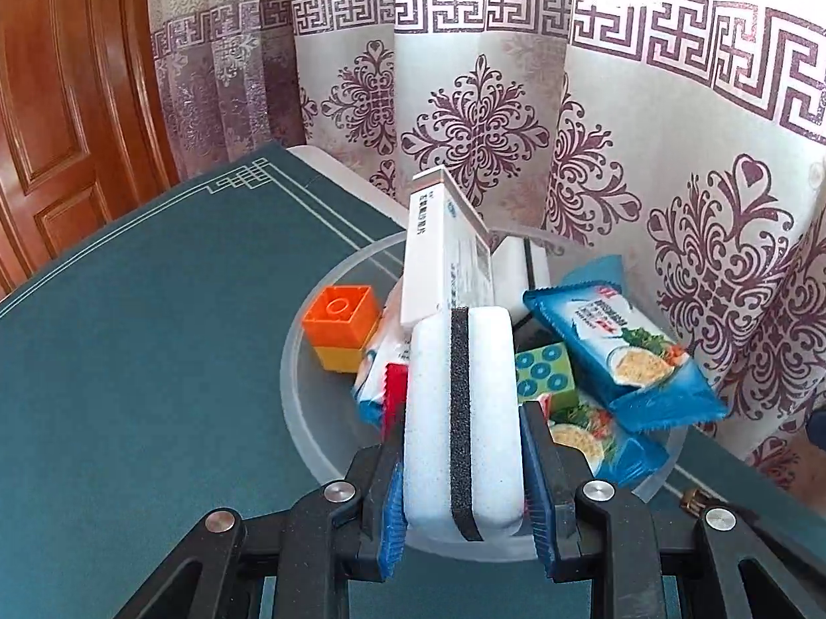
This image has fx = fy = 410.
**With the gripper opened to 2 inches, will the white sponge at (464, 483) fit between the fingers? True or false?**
true

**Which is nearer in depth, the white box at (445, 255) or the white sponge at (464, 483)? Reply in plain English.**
The white sponge is nearer the lens.

